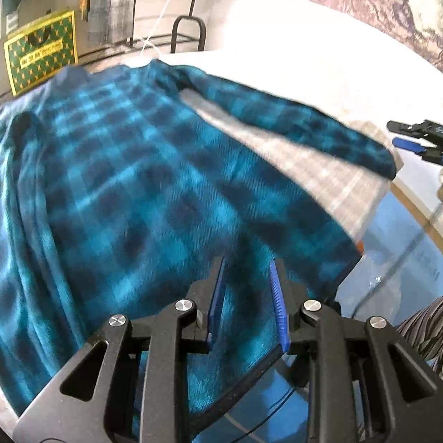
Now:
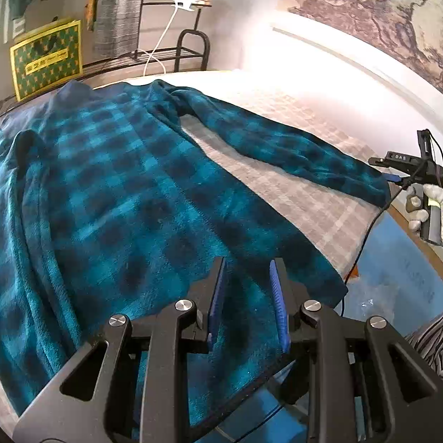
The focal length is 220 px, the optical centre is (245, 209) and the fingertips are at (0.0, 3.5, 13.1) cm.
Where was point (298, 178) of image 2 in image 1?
[302, 146]
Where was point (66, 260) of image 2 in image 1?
[61, 232]
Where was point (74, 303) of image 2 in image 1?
[69, 276]
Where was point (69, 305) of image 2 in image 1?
[63, 278]
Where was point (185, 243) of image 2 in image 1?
[188, 205]
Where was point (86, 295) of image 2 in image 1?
[82, 268]
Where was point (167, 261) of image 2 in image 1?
[169, 227]
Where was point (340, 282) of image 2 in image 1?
[353, 247]
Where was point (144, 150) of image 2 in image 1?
[144, 121]
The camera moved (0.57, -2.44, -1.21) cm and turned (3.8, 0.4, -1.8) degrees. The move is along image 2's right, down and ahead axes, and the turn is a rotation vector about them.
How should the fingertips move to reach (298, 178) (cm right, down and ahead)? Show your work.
In image 1: (302, 146)
Lens distortion: too large to triangulate
Depth by eye ~ 34.8 cm
Right of the camera = (x - centre x) * depth / focal length = (298 - 245) * 34.8 / 220 = 8.4 cm
Down from the camera = (y - centre y) * depth / focal length = (178 - 209) * 34.8 / 220 = -4.9 cm
Offset = (right, down, depth) - fingertips = (8.4, -4.9, 34.8) - (0.0, 3.5, 13.1) = (8.4, -8.4, 21.7) cm
Between the fingers? no
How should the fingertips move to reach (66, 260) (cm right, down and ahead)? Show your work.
In image 1: (61, 232)
Lens distortion: too large to triangulate
Depth by eye ~ 16.1 cm
Right of the camera ~ -18.1 cm
Down from the camera ~ 5.2 cm
Offset = (right, down, depth) - fingertips = (-18.1, 5.2, 16.1) - (0.0, 3.5, 13.1) = (-18.1, 1.7, 3.0) cm
Between the fingers? no
